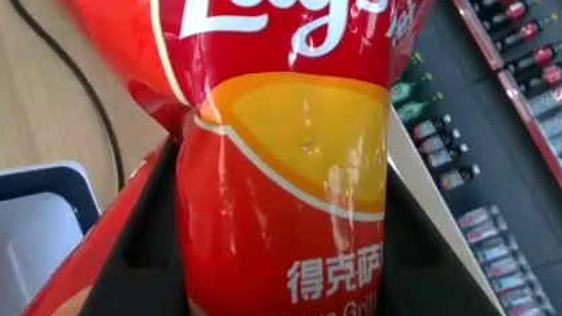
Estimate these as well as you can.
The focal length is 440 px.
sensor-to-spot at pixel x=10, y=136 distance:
0.26 m.
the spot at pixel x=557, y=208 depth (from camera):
2.09 m.
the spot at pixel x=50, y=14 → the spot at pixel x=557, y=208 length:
2.27 m.
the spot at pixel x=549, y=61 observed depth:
2.07 m.
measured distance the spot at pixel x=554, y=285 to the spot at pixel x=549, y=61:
0.99 m.
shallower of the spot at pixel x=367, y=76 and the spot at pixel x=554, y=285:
The spot at pixel x=367, y=76.
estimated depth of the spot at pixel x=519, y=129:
2.14 m.
